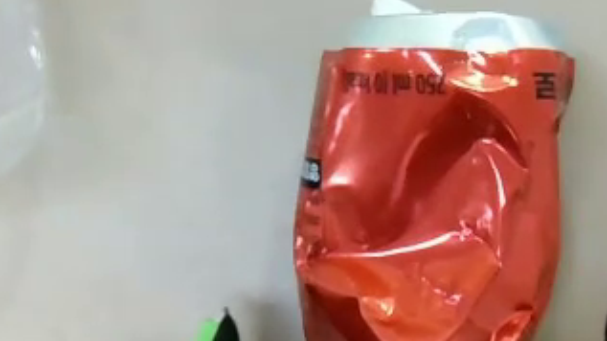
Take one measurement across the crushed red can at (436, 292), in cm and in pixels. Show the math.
Physical size: about 4.7 cm
Opposite edges: (299, 282), (547, 301)
Size in pixels = sqrt((547 - 299)^2 + (301 - 282)^2) = 249 px
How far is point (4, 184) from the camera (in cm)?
18.3
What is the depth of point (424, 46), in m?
0.116
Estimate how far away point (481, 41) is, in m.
0.115
